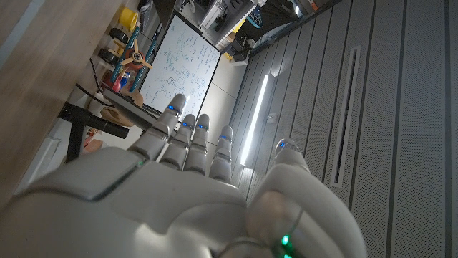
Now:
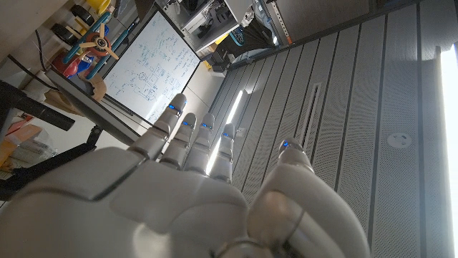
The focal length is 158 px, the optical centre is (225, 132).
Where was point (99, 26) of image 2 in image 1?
[133, 42]
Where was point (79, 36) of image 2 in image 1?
[118, 55]
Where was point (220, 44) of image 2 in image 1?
[238, 32]
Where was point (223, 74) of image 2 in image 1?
[245, 62]
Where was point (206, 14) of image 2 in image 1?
[220, 4]
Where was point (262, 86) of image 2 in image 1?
[289, 65]
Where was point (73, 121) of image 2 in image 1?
[128, 130]
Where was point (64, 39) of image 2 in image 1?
[109, 60]
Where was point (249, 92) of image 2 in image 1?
[275, 74]
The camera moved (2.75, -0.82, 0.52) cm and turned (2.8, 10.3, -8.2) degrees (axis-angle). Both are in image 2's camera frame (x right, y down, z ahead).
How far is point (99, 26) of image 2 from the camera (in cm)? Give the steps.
In image 1: (133, 42)
Lens distortion: small, but non-square pixels can throw off triangulation
Estimated depth ≈ 60.2 cm
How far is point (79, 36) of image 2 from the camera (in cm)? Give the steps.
In image 1: (118, 55)
Lens distortion: small, but non-square pixels can throw off triangulation
Estimated depth ≈ 58.1 cm
